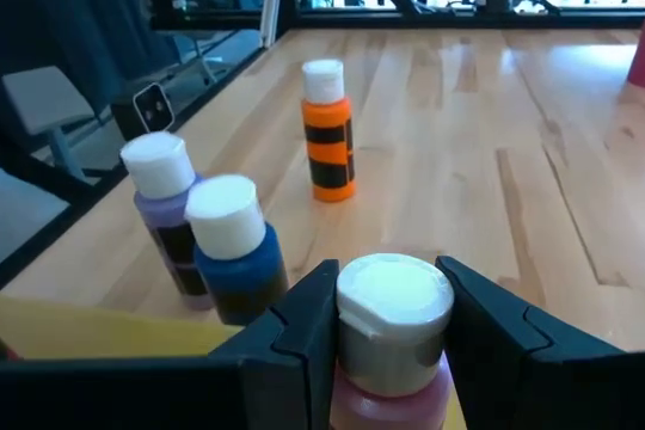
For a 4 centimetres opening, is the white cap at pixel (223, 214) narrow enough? yes
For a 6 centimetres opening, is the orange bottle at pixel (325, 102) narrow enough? yes
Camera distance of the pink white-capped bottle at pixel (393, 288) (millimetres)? 86 millimetres
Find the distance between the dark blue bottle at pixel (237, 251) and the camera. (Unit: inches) 5.6 inches
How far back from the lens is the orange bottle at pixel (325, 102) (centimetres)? 25.2 centimetres
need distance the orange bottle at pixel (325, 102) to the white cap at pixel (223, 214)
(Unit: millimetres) 141 millimetres
